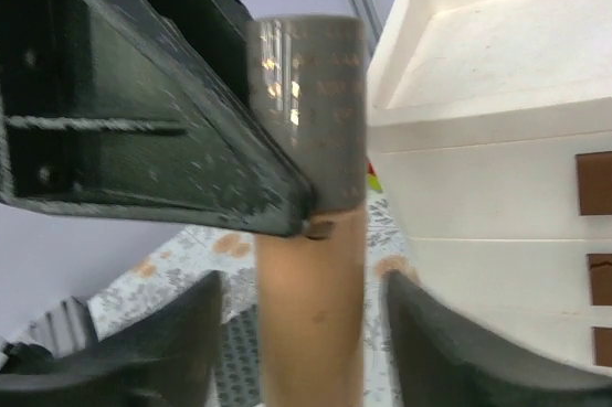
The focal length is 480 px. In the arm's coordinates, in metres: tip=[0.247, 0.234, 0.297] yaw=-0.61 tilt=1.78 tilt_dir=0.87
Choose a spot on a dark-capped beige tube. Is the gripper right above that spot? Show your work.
Dark-capped beige tube: pixel (306, 47)
Going straight down, the gripper lands at: (303, 280)
Gap right in the image ≈ 0.030 m
Gap up in the image ≈ 0.002 m
Image right, in the arm's axes = (cos(yaw), sin(yaw)) = (cos(-0.61), sin(-0.61)) = (0.820, -0.573)
Image up, in the arm's axes = (-sin(yaw), cos(yaw)) = (0.573, 0.820)
Move = gap right × image right + gap up × image up = 0.030 × (0.820, -0.573) + 0.002 × (0.573, 0.820) = (0.026, -0.016) m
Target = tip + move = (0.247, 0.234) + (0.026, -0.016) = (0.273, 0.218) m
Distance to move = √(0.026² + (-0.016)²) = 0.031 m
Lined up (within 0.02 m)? 0.031 ≥ 0.02, so no
